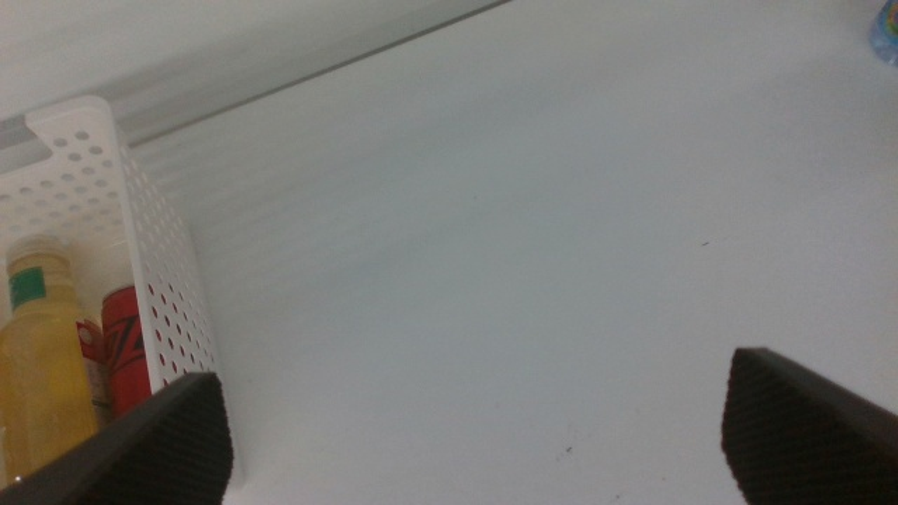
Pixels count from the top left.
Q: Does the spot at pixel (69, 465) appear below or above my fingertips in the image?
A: below
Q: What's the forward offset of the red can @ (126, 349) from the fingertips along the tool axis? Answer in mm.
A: 265 millimetres
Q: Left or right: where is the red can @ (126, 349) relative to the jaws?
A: left
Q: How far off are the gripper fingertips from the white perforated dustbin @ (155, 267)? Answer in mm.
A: 349 millimetres
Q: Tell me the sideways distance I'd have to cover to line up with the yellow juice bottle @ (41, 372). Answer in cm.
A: 26.7 centimetres left
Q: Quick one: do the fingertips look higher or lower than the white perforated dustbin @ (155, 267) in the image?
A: lower
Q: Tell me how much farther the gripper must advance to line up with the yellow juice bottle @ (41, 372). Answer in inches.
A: 10.2 inches
